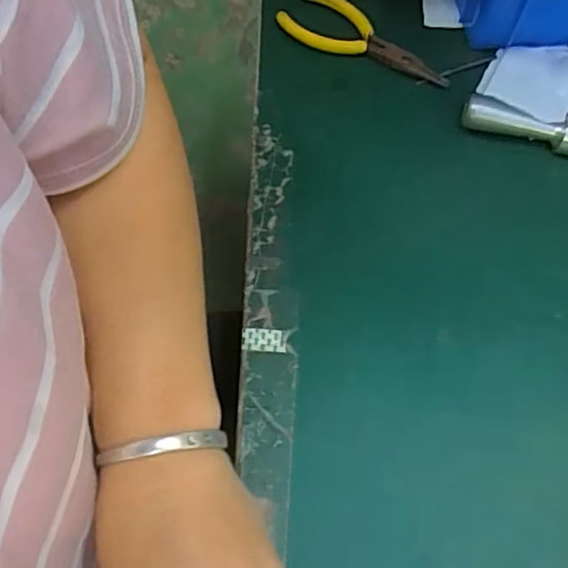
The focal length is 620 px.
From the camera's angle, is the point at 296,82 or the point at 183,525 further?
the point at 296,82

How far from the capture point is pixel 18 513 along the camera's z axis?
0.658ft

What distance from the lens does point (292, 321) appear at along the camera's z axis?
0.344 metres

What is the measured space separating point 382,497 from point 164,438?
0.387 feet

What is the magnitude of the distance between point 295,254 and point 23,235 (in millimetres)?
182

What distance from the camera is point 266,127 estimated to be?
0.404 m

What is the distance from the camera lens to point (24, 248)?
209 millimetres

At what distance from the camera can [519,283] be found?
36.0cm

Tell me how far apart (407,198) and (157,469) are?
23.0 centimetres

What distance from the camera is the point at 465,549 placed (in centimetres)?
29.4

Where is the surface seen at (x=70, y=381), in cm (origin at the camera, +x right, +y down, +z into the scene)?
(-7.9, 3.6, 22.7)

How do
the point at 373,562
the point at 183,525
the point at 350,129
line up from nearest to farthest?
the point at 183,525
the point at 373,562
the point at 350,129

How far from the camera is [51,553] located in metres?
0.221

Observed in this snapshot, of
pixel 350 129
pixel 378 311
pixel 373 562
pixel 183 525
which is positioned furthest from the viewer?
pixel 350 129

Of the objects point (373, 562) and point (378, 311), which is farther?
point (378, 311)

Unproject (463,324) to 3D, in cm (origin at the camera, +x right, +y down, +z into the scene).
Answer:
(10.0, 2.3, 34.9)

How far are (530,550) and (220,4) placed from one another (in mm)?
1559

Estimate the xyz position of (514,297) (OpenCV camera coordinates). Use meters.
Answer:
(0.132, 0.008, 0.355)

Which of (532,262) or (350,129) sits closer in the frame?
(532,262)

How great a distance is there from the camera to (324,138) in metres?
0.405

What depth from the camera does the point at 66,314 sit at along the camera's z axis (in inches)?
9.14

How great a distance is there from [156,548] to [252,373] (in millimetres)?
116

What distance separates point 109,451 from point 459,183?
26.6 cm
